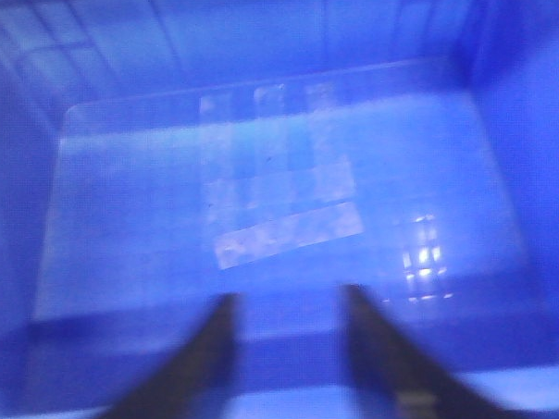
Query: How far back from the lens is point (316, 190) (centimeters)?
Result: Around 41.3 cm.
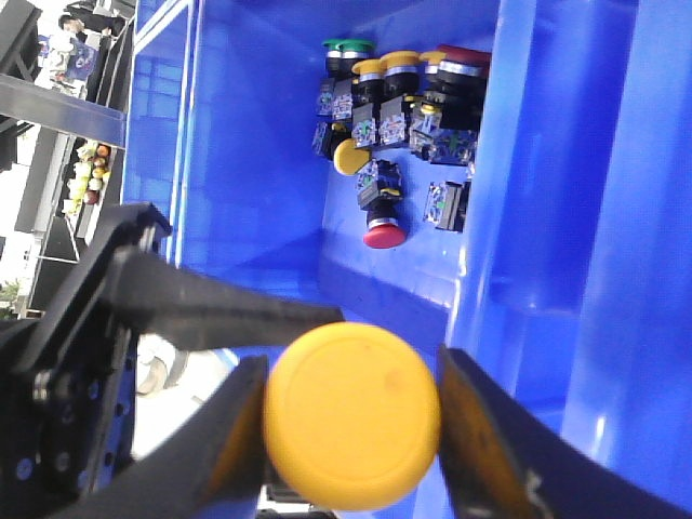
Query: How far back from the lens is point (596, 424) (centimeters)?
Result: Around 14.5 cm.
